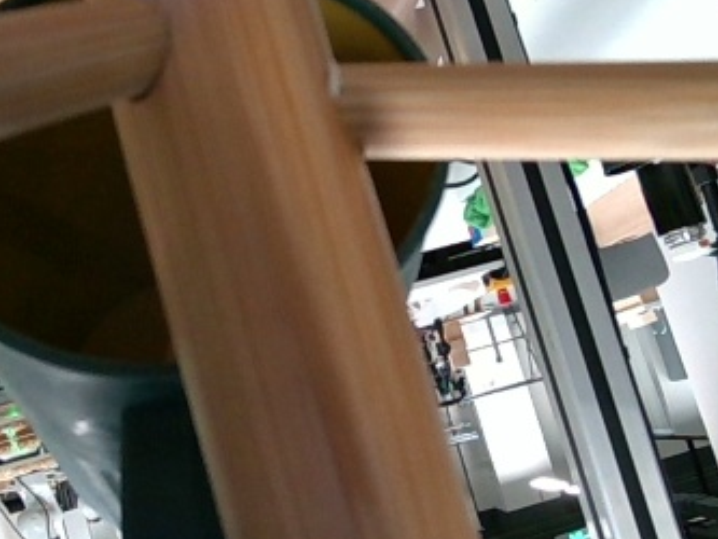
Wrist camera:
Prompt: Which is nearer to the camera, would you say: pixel x=663, y=16 or pixel x=384, y=244?
(A) pixel x=663, y=16 (B) pixel x=384, y=244
Response: B

Prompt: Which is nearer to the camera, would you say: pixel x=376, y=249 or pixel x=594, y=346?
(A) pixel x=376, y=249 (B) pixel x=594, y=346
Response: A

Prompt: What distance is pixel x=389, y=399 from the camera at?
(A) 0.125m (B) 0.049m (C) 0.078m
Response: C

Prompt: Pixel x=384, y=244 is how far from pixel x=445, y=524?
(A) 0.015m (B) 0.050m (C) 0.028m (D) 0.090m
Response: C

Prompt: What distance separates pixel x=363, y=274 from the camera?
(A) 0.149m (B) 0.276m (C) 0.080m (D) 0.512m
Response: C

Prompt: distance camera pixel x=445, y=524
(A) 0.110m (B) 0.078m
Response: B

